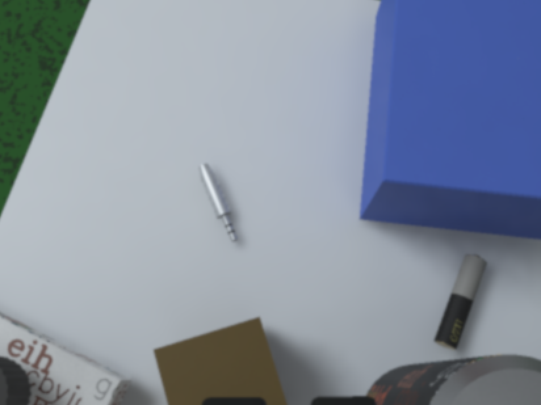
[request] I'd like the distance from the camera to the plug located at x=217, y=198. In m, please.
[reply] 0.343
[request] I'd like the distance from the camera to the surface at x=306, y=219. In m, please.
[reply] 0.349
[request] I'd like the distance from the camera to the battery located at x=460, y=302. In m, please.
[reply] 0.330
